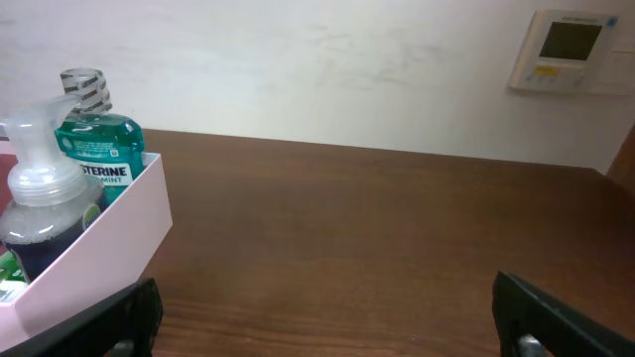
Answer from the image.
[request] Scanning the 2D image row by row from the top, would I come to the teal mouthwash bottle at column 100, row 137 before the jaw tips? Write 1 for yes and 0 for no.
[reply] 1.
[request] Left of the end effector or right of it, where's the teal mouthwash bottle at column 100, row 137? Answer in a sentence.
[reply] With respect to the fingers, the teal mouthwash bottle at column 100, row 137 is located on the left.
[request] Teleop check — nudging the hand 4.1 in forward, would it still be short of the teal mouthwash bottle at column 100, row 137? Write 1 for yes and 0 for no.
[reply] 1
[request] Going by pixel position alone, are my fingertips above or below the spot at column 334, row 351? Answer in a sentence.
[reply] The fingertips appear above the spot at column 334, row 351 in the image.
